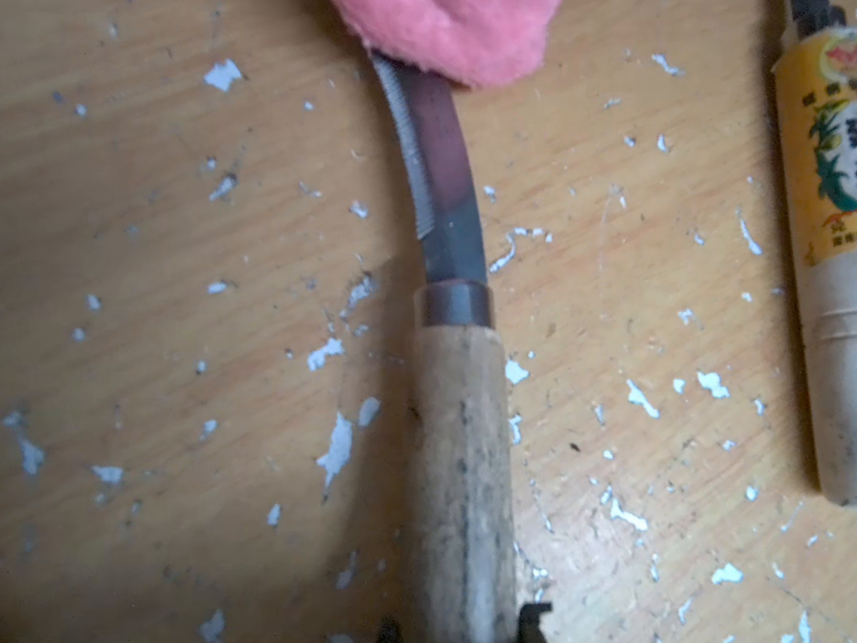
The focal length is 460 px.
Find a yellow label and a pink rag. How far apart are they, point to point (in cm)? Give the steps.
Yellow label: at (829, 135), depth ≈ 13.2 cm
Pink rag: at (460, 21), depth ≈ 9.6 cm
Offset in the image plane ≈ 10.6 cm
Depth offset = 13.2 - 9.6 = 3.6 cm
Total distance = sqrt(offset in the image plane^2 + depth offset^2) = sqrt(10.6^2 + 3.6^2) = 11.2 cm
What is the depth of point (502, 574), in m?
0.084
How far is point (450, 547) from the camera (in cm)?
8.2
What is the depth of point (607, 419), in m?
0.123
